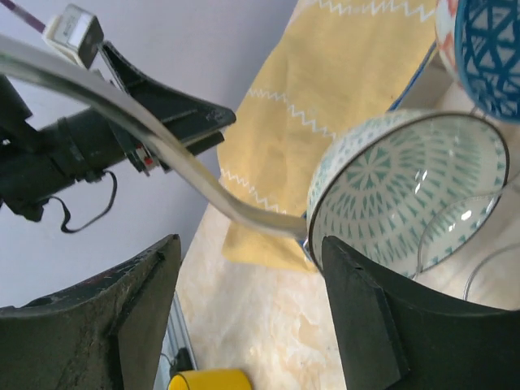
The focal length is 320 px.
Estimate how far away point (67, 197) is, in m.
0.56
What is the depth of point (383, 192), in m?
0.23
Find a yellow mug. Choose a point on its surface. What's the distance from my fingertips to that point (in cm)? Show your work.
Where the fingertips would meet: at (251, 241), depth: about 14.9 cm
Yellow mug: at (228, 377), depth: about 39.4 cm
Ahead = object depth - fingertip depth = 39.4 - 14.9 = 24.5 cm
Right of the fingertips: about -3.5 cm
Down from the fingertips: about 20.4 cm
Distance = sqrt(ahead^2 + right^2 + down^2) = sqrt(24.5^2 + (-3.5)^2 + 20.4^2) = 32.1 cm
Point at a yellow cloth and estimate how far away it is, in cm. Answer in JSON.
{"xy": [345, 57], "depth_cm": 35.1}
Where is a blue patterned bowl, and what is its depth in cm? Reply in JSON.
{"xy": [401, 166], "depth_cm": 21.5}
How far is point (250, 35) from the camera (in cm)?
52.8
